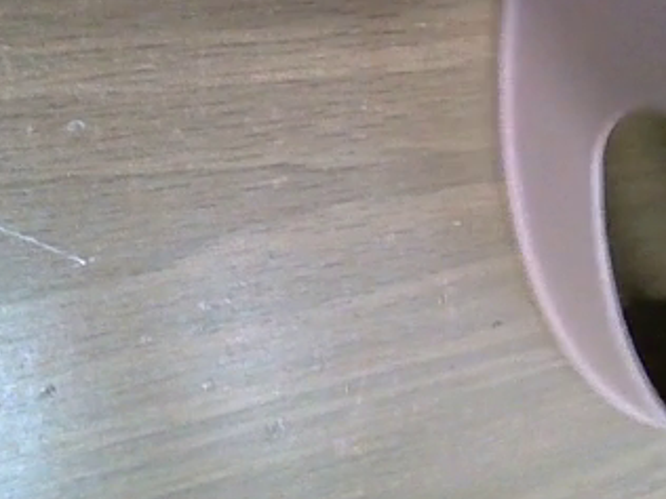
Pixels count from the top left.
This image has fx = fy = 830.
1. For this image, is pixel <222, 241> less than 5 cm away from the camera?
no
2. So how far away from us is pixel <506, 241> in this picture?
15.0 cm
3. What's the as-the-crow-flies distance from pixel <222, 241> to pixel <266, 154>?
1.5 cm
